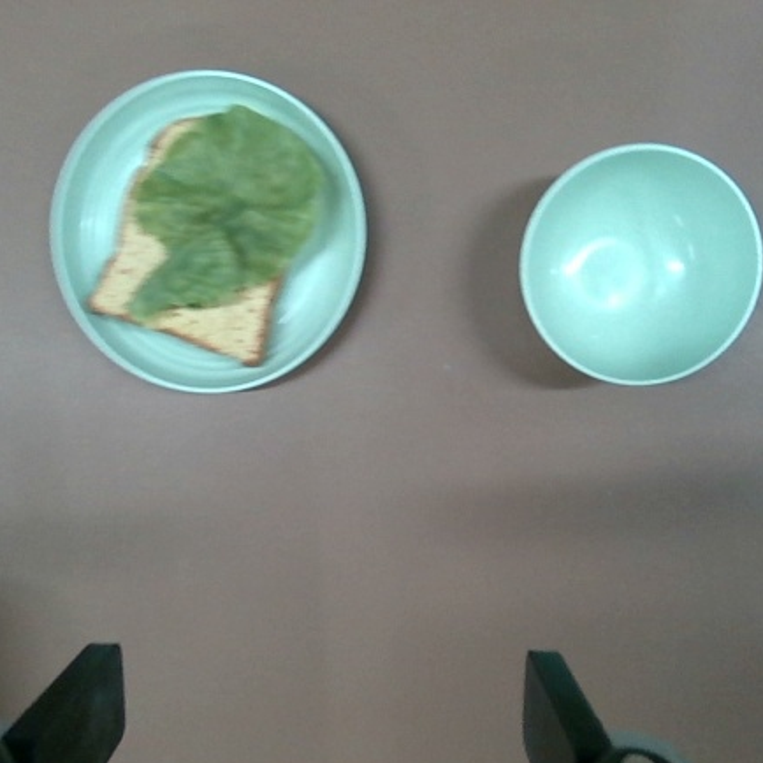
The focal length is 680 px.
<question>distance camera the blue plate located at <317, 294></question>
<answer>~17.4 in</answer>
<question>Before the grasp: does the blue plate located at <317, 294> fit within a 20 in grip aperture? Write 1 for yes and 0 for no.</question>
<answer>1</answer>
